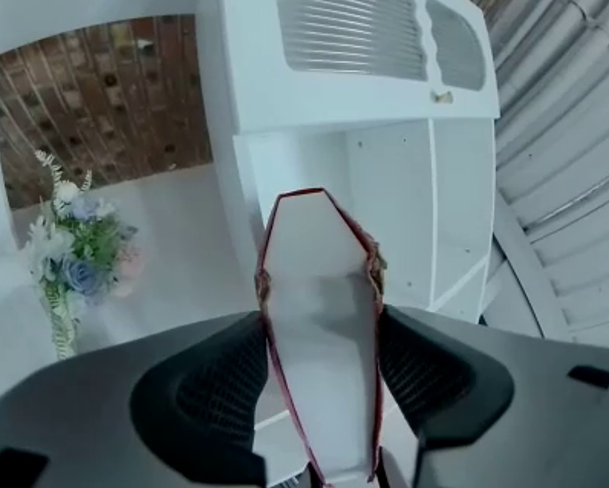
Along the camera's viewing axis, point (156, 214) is 32 in out.
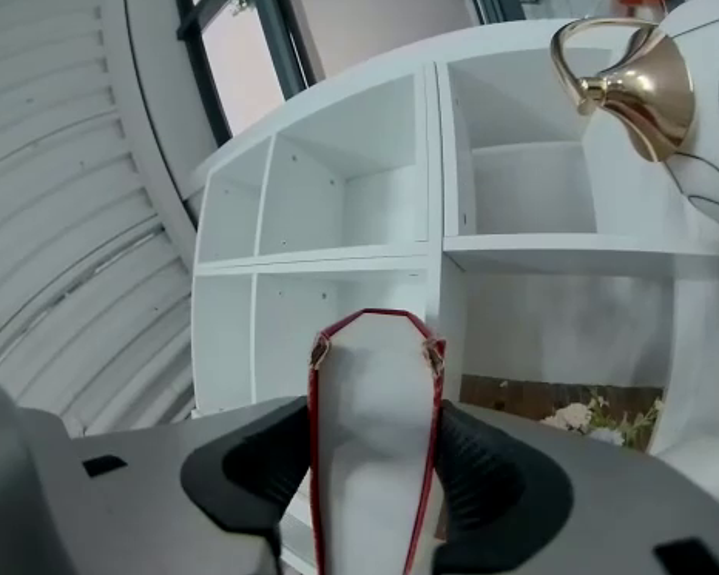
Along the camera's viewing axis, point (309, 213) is 21 in out.
